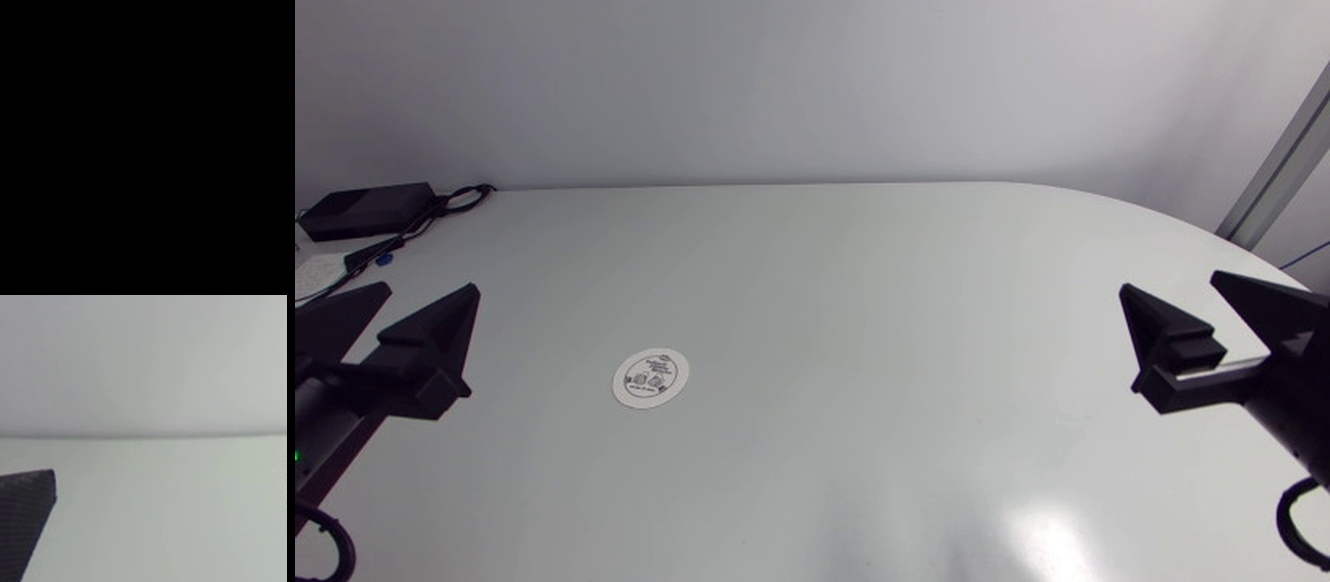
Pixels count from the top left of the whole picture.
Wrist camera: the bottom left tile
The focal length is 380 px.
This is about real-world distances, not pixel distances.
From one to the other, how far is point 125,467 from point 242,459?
22.7 cm

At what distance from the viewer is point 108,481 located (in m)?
0.672

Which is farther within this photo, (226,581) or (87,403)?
(87,403)

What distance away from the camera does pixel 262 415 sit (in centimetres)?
83.2

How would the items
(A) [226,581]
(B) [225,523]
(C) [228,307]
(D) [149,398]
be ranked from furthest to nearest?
(D) [149,398], (C) [228,307], (B) [225,523], (A) [226,581]

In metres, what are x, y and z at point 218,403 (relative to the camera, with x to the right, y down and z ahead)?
(0.162, -0.073, 0.817)

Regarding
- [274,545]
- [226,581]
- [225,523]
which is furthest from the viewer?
[225,523]

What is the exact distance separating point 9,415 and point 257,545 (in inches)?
23.16

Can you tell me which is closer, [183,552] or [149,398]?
[183,552]

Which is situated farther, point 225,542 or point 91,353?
point 91,353

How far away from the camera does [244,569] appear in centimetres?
45.3

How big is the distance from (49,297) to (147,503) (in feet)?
1.442

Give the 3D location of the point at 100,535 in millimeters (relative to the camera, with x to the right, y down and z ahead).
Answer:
(-61, 138, 530)

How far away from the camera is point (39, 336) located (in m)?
0.745

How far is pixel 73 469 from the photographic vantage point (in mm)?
712

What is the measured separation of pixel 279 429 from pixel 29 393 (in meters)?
0.565

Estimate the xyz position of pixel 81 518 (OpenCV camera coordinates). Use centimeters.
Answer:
(-9.3, 12.2, 56.5)

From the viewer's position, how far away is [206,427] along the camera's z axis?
0.839m

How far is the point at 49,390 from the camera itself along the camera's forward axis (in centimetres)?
79.6

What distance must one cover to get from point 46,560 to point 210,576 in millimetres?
207

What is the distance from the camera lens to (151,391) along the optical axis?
802 mm

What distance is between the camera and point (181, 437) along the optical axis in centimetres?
84.5

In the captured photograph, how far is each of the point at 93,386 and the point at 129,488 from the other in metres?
0.254
